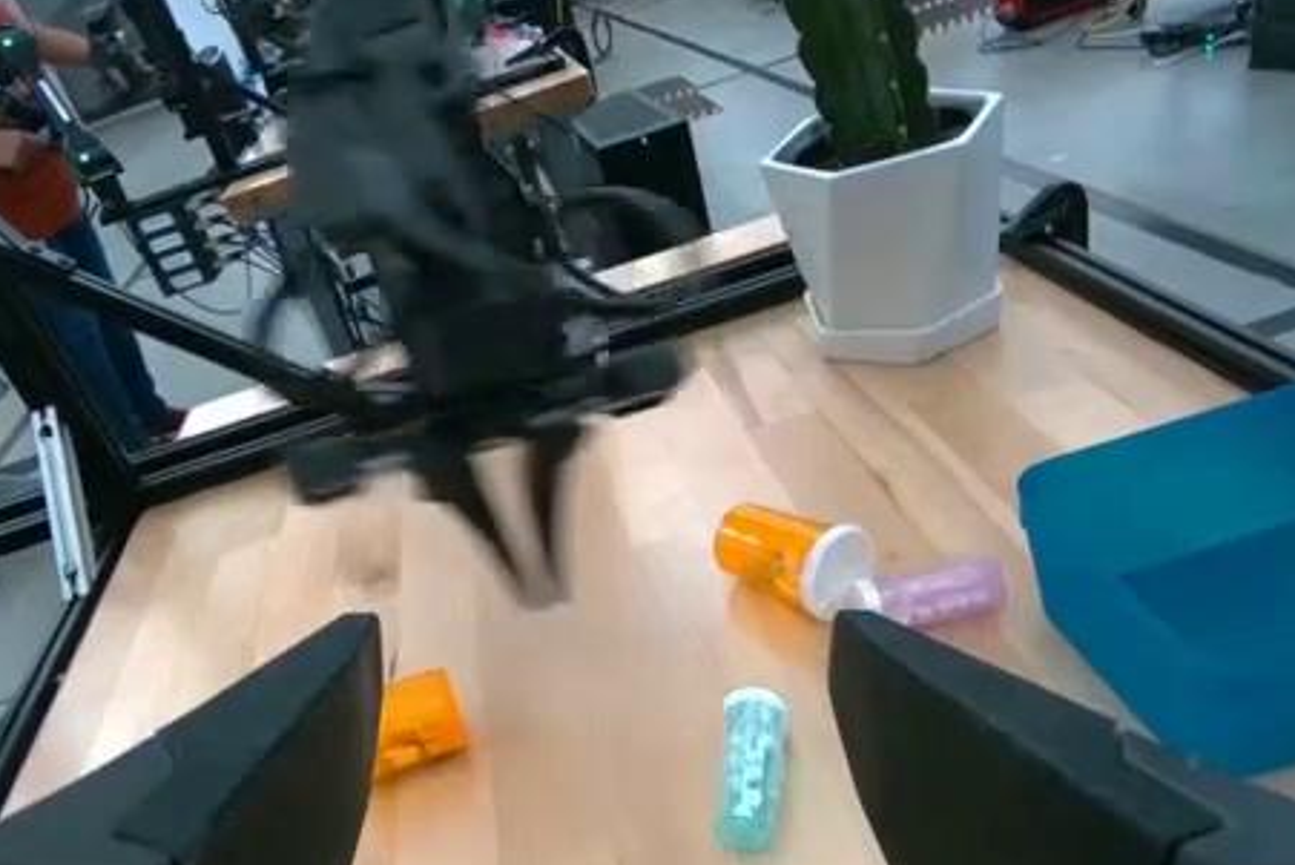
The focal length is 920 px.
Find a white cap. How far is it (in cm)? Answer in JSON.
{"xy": [837, 567], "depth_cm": 43.7}
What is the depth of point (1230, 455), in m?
0.40
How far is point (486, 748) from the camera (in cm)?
44.2
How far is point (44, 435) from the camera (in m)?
0.72
